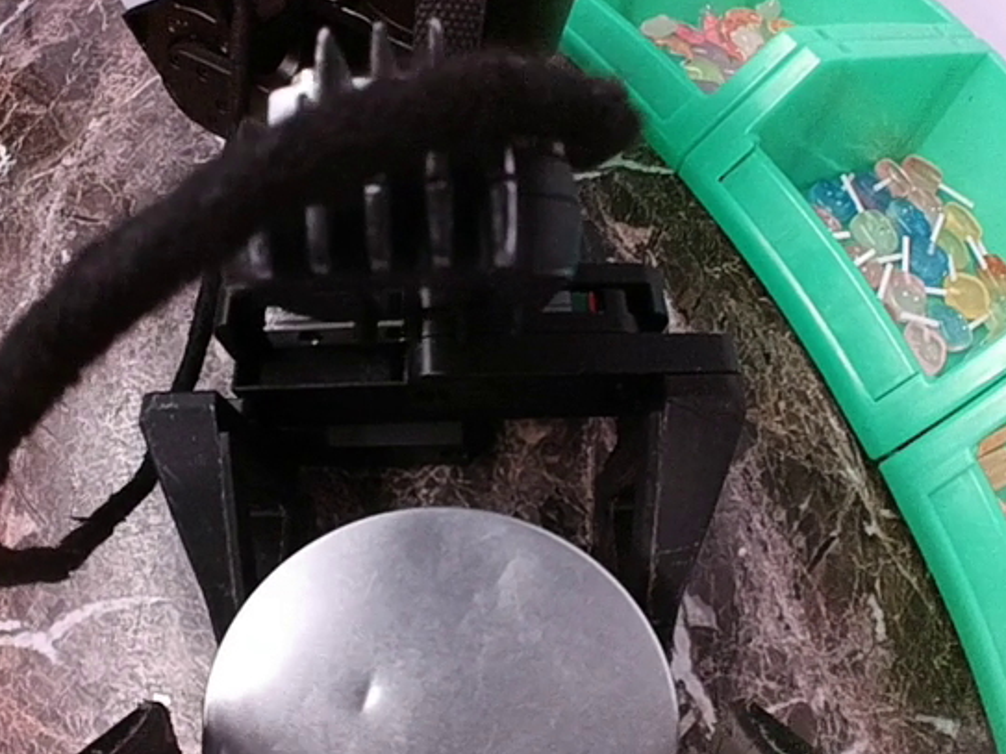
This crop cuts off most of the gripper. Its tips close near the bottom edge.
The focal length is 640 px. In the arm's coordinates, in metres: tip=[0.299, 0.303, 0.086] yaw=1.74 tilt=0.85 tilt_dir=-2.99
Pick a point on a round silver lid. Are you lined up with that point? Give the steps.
Round silver lid: pixel (438, 691)
Going straight down, the gripper lands at: (446, 747)
Error right in the image: about -0.001 m
Error up in the image: about 0.009 m
Image right, in the arm's axes = (cos(yaw), sin(yaw)) = (cos(1.74), sin(1.74)) = (-0.168, 0.986)
Image up, in the arm's axes = (-sin(yaw), cos(yaw)) = (-0.986, -0.168)
Move = error right * image right + error up * image up = -0.001 * (-0.168, 0.986) + 0.009 * (-0.986, -0.168) = (-0.009, -0.002) m
Target = tip + move = (0.299, 0.303) + (-0.009, -0.002) = (0.290, 0.301) m
Length of the move = sqrt((-0.009)^2 + (-0.002)^2) = 0.009 m
Lined up (within 0.02 m)? 0.009 < 0.02, so yes
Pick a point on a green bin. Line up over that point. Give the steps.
Green bin: pixel (845, 104)
Going straight down, the gripper lands at: (446, 747)
Error right in the image: about 0.149 m
Error up in the image: about 0.194 m
Image right, in the arm's axes = (cos(yaw), sin(yaw)) = (cos(1.74), sin(1.74)) = (-0.168, 0.986)
Image up, in the arm's axes = (-sin(yaw), cos(yaw)) = (-0.986, -0.168)
Move = error right * image right + error up * image up = 0.149 * (-0.168, 0.986) + 0.194 * (-0.986, -0.168) = (-0.216, 0.114) m
Target = tip + move = (0.299, 0.303) + (-0.216, 0.114) = (0.083, 0.417) m
Length of the move = sqrt((-0.216)^2 + 0.114^2) = 0.244 m
Lined up already (within 0.02 m)? 0.244 >= 0.02, so no
